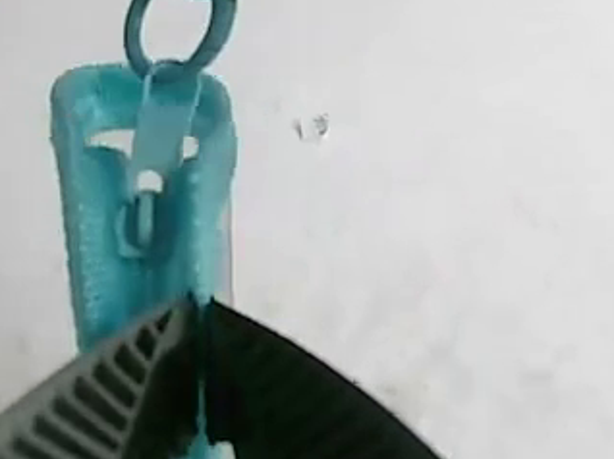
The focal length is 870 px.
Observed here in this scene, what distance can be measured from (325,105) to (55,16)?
0.509 feet

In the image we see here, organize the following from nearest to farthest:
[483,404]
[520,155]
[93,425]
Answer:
[93,425] < [483,404] < [520,155]

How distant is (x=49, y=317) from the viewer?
369 mm

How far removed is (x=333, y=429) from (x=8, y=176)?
1.087 ft

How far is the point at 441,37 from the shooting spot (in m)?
0.49

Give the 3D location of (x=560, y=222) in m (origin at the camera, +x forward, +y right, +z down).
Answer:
(0.431, 0.121, -0.004)

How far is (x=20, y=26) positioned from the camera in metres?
0.45

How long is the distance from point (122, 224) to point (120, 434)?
0.05m

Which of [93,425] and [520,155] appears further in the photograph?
[520,155]

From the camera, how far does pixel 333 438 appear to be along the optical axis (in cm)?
10.6

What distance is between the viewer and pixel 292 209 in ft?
1.36

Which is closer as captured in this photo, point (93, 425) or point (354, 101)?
point (93, 425)

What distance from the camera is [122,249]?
15.2 cm

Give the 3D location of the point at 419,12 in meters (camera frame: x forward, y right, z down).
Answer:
(0.497, 0.065, -0.125)

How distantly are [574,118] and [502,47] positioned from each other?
57 mm

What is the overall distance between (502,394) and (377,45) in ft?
0.66

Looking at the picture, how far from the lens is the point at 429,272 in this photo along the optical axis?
40.7 cm

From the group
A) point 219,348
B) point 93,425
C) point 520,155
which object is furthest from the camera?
point 520,155

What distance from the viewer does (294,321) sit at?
0.39 m

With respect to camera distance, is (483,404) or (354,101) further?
(354,101)

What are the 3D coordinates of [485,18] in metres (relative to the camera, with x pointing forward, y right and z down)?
(0.502, 0.103, -0.122)

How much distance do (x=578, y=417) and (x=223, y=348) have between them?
0.944 feet

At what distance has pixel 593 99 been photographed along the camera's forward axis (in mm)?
477
